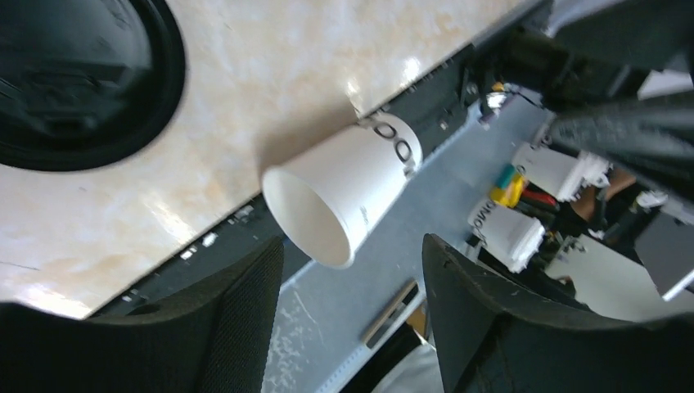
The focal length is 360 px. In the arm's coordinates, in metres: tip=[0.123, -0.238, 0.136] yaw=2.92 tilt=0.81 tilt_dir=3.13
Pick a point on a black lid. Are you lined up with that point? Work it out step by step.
Black lid: pixel (92, 56)
Going straight down, the gripper lands at: (206, 133)
Offset right in the image ≈ -0.041 m
Offset up in the image ≈ 0.058 m
Image right, in the arm's axes = (cos(yaw), sin(yaw)) = (cos(2.92), sin(2.92)) = (-0.976, 0.220)
Image up, in the arm's axes = (-sin(yaw), cos(yaw)) = (-0.220, -0.976)
Move = offset right × image right + offset up × image up = -0.041 × (-0.976, 0.220) + 0.058 × (-0.220, -0.976) = (0.027, -0.066) m
Goal = tip + move = (0.123, -0.238) + (0.027, -0.066) = (0.150, -0.304) m
Distance to move = √(0.027² + (-0.066)²) = 0.071 m
Lined up (within 0.02 m)? 0.071 ≥ 0.02, so no
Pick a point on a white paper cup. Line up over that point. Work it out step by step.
White paper cup: pixel (331, 191)
Going straight down, the gripper lands at: (206, 133)
Offset right in the image ≈ 0.040 m
Offset up in the image ≈ -0.031 m
Image right, in the arm's axes = (cos(yaw), sin(yaw)) = (cos(2.92), sin(2.92)) = (-0.976, 0.220)
Image up, in the arm's axes = (-sin(yaw), cos(yaw)) = (-0.220, -0.976)
Move = offset right × image right + offset up × image up = 0.040 × (-0.976, 0.220) + (-0.031) × (-0.220, -0.976) = (-0.032, 0.039) m
Goal = tip + move = (0.123, -0.238) + (-0.032, 0.039) = (0.091, -0.199) m
Distance to move = √((-0.032)² + 0.039²) = 0.050 m
Lined up before moving (within 0.02 m)? 0.050 ≥ 0.02, so no
